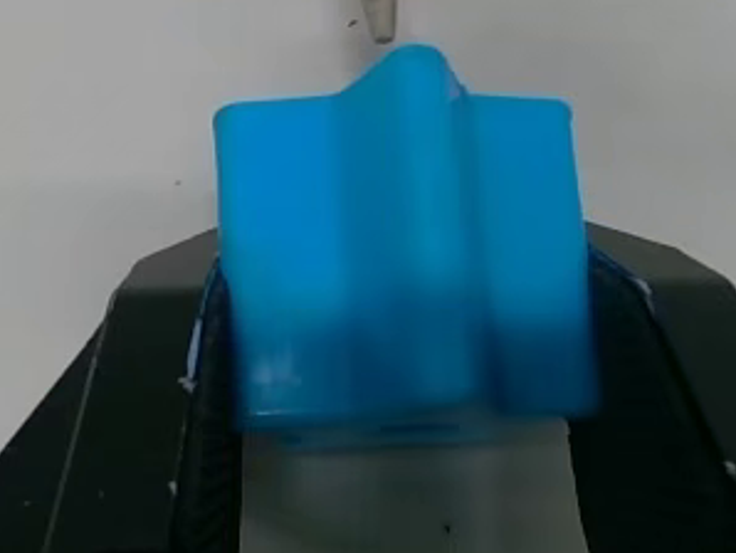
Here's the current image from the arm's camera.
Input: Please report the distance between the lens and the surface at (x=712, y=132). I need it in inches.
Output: roughly 4.4 in
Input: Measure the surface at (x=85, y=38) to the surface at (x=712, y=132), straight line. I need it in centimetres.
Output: roughly 7.2 cm
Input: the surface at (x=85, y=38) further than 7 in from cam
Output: no
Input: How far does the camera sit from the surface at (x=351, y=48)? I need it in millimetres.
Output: roughly 110 mm
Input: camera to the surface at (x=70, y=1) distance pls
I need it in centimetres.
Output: roughly 10.8 cm
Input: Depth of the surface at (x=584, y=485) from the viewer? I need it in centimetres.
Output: roughly 9.0 cm
